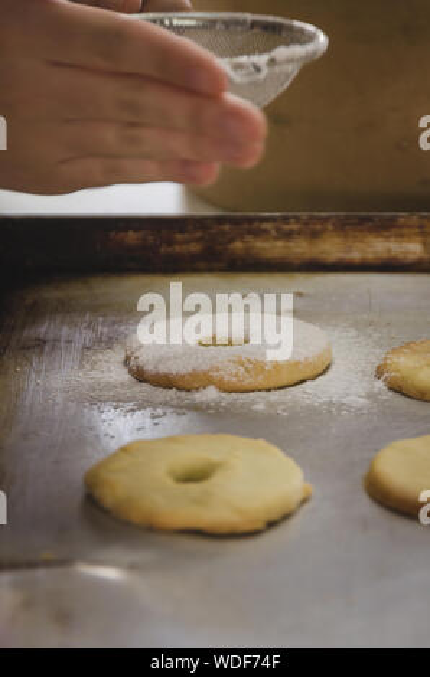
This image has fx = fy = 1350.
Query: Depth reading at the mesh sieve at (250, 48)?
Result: about 53.4 centimeters
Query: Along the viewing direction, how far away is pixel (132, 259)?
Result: about 67.1 centimeters
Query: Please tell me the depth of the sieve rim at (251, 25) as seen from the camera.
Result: about 52.5 centimeters
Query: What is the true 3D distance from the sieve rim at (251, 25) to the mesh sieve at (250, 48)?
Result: about 1.1 centimeters
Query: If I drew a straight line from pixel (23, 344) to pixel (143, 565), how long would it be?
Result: about 18.0 centimeters
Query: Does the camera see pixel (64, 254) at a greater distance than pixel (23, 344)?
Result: yes
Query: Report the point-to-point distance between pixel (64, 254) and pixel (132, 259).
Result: about 3.4 centimeters
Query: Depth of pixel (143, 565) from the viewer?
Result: about 42.7 centimeters
